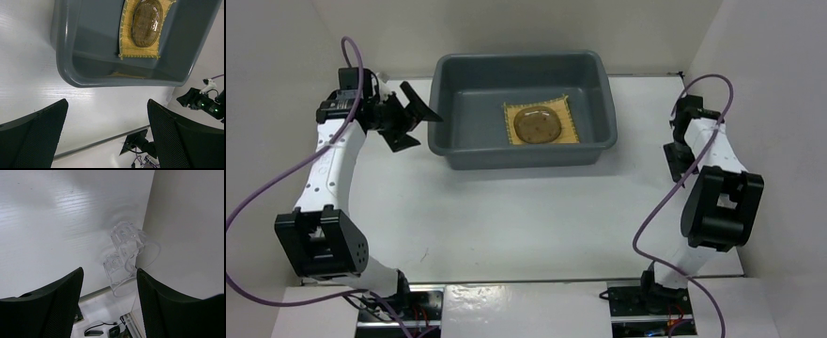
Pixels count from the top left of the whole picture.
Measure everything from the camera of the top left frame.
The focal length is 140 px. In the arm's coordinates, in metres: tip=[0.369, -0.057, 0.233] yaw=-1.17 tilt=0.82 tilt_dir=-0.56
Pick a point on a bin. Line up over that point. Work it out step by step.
Bin: pixel (66, 52)
Going straight down, the gripper lands at: (73, 79)
Offset right in the picture ≈ -0.005 m
Offset up in the picture ≈ 0.040 m
Picture right, in the arm's axes = (cos(yaw), sin(yaw)) = (cos(-1.17), sin(-1.17)) = (0.390, -0.921)
Picture up, in the arm's axes = (-sin(yaw), cos(yaw)) = (0.921, 0.390)
Move = offset right * picture right + offset up * picture up = -0.005 * (0.390, -0.921) + 0.040 * (0.921, 0.390) = (0.035, 0.020) m
New position = tip + move = (0.369, -0.057) + (0.035, 0.020) = (0.404, -0.037) m
Length of the move = sqrt(0.035^2 + 0.020^2) = 0.040 m
Lined up to begin with (within 0.02 m)? 0.040 >= 0.02, so no
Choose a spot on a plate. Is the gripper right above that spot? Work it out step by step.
Plate: pixel (147, 21)
Going straight down, the gripper lands at: (73, 79)
Offset right in the picture ≈ 0.335 m
Offset up in the picture ≈ 0.075 m
Picture right, in the arm's axes = (cos(yaw), sin(yaw)) = (cos(-1.17), sin(-1.17)) = (0.390, -0.921)
Picture up, in the arm's axes = (-sin(yaw), cos(yaw)) = (0.921, 0.390)
Move = offset right * picture right + offset up * picture up = 0.335 * (0.390, -0.921) + 0.075 * (0.921, 0.390) = (0.200, -0.279) m
New position = tip + move = (0.369, -0.057) + (0.200, -0.279) = (0.569, -0.336) m
Length of the move = sqrt(0.200^2 + (-0.279)^2) = 0.343 m
Lined up (within 0.02 m)? 0.343 >= 0.02, so no
